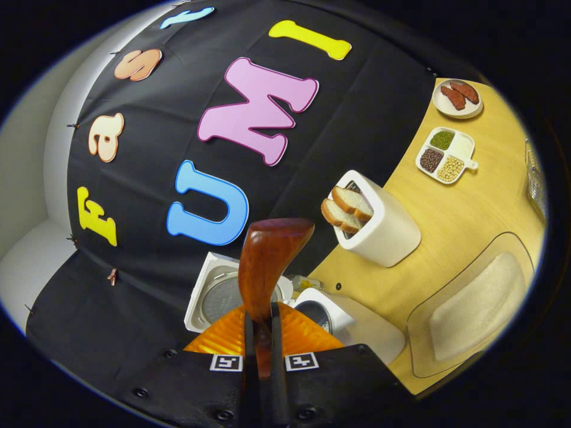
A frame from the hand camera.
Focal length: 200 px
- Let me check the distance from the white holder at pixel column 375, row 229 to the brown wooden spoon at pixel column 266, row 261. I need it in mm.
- 291 mm
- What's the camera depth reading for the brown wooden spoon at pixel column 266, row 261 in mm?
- 92 mm
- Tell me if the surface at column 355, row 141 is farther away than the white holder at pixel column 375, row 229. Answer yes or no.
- yes
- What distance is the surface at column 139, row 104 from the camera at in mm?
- 436 mm
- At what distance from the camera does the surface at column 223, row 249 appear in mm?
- 713 mm
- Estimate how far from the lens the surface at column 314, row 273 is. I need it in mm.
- 742 mm
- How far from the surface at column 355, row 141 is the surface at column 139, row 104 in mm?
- 800 mm
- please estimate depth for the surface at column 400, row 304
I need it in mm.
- 320 mm
